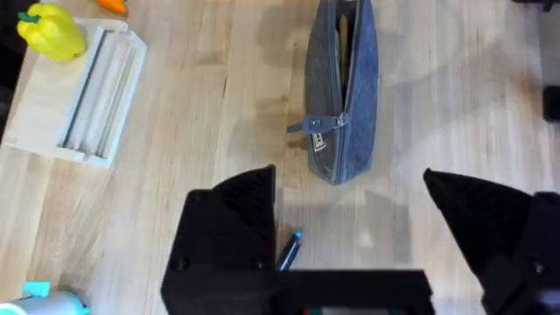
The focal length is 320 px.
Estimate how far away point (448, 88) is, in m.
0.41
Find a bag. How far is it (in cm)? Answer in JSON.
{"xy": [337, 123], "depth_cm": 31.5}
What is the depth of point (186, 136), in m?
0.43
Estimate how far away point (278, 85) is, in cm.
43.8
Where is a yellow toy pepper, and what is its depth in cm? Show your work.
Pixel: (47, 27)
Edges: (29, 45), (72, 19)
Span in the image = √((72 - 29)² + (45 - 19)²) = 50 px
Real span ≈ 5.6 cm
Depth = focal length · real span / span in the image = 320 · 5.6 / 50 = 35.8 cm
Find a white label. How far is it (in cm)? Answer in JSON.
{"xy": [319, 144], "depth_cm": 35.7}
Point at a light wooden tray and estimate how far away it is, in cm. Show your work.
Pixel: (66, 123)
Edges: (56, 158), (97, 19)
Span in the image = √((97 - 56)² + (158 - 19)²) = 145 px
Real span ≈ 18.8 cm
Depth = focal length · real span / span in the image = 320 · 18.8 / 145 = 41.5 cm
